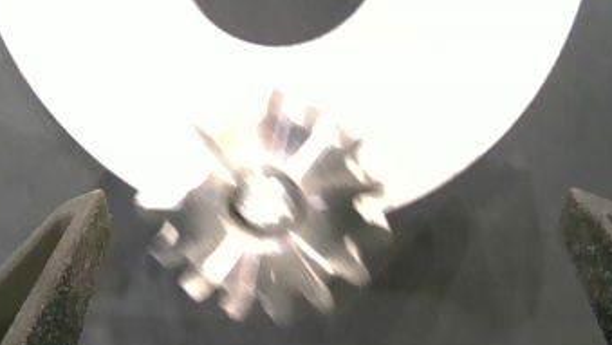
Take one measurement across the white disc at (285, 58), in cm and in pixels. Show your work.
Physical size ~ 12.7 cm
Opposite edges: (15, 58), (555, 58)
Size in pixels = 555 - 15 = 540 px
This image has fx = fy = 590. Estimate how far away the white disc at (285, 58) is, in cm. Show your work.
Distance = focal length * physical size / size in pixels = 590 * 12.7 / 540 = 13.9 cm
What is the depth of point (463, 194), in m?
0.15
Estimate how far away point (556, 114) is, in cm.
14.8
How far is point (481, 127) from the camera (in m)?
0.14
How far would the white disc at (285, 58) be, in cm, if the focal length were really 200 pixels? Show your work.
Distance = focal length * physical size / size in pixels = 200 * 12.7 / 540 = 4.7 cm
